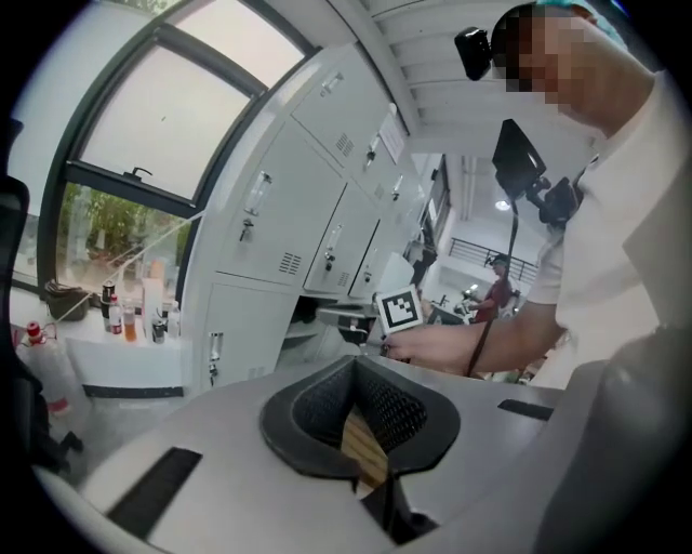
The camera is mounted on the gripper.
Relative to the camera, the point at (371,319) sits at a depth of 27.5cm.
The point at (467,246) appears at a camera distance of 557.9cm.
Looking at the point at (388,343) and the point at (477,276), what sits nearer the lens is the point at (388,343).
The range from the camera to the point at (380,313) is 26.2cm.
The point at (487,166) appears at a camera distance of 321.8cm.
